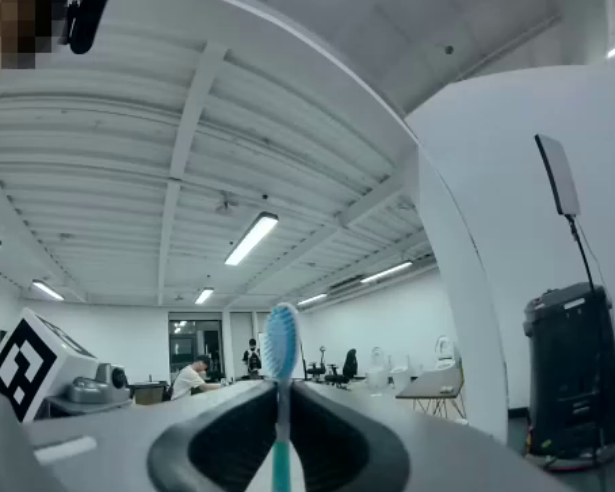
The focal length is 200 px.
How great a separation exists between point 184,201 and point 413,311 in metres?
4.764

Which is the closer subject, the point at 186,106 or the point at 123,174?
the point at 186,106

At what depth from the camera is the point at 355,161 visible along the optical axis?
1.899 meters

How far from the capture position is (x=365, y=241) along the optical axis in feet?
11.122

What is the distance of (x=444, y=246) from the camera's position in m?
1.206

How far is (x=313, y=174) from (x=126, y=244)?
8.066 ft

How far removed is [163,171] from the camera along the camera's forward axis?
4.726 feet

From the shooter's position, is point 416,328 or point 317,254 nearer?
point 317,254

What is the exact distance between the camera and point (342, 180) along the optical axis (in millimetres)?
2088

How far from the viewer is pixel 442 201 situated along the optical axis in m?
1.262

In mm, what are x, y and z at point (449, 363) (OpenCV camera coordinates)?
(2957, 2247, 3327)

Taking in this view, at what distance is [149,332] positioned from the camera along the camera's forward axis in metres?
3.475

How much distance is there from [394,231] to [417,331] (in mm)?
2527

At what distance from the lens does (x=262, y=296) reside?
4510 mm

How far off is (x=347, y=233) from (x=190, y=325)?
387.0 centimetres

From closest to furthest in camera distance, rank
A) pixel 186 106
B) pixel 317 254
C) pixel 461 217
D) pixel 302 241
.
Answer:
1. pixel 186 106
2. pixel 461 217
3. pixel 302 241
4. pixel 317 254

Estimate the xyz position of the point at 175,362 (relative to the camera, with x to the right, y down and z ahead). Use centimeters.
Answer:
(-288.4, 248.7, 344.1)
